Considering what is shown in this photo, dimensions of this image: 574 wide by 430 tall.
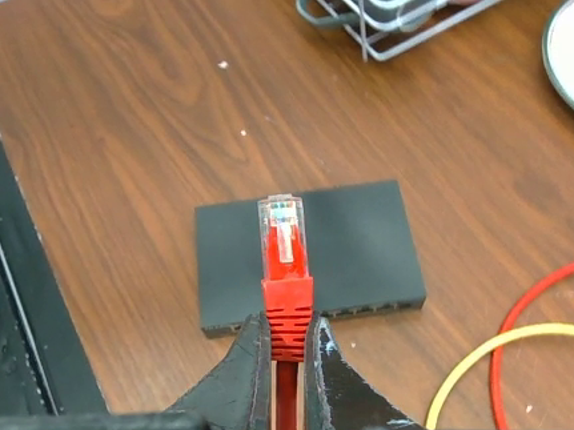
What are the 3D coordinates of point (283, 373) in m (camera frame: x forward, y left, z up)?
(0.134, 0.001, -0.041)

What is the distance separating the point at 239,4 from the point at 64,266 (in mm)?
324

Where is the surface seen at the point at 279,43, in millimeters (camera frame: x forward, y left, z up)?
(531, 8, 168)

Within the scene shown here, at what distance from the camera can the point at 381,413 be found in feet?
0.27

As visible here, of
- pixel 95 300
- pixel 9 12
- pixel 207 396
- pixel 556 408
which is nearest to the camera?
pixel 207 396

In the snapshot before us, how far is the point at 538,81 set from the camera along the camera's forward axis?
1.587ft

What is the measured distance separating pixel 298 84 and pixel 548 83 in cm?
22.7

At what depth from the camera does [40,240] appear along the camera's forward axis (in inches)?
17.05

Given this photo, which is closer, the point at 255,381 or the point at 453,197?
the point at 255,381

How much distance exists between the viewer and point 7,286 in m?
0.41

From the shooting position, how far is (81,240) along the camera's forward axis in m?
0.43

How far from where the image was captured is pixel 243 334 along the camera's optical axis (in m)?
0.13

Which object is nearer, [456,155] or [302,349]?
[302,349]

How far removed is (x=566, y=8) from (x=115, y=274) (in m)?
0.47

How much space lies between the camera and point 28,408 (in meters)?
0.36

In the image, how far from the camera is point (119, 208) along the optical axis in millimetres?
443

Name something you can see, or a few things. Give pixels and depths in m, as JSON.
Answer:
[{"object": "plug", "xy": [283, 240], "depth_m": 0.135}, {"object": "table", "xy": [123, 96], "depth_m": 0.509}, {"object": "switch", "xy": [369, 245], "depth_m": 0.380}]

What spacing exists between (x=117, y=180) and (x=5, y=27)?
0.25 meters
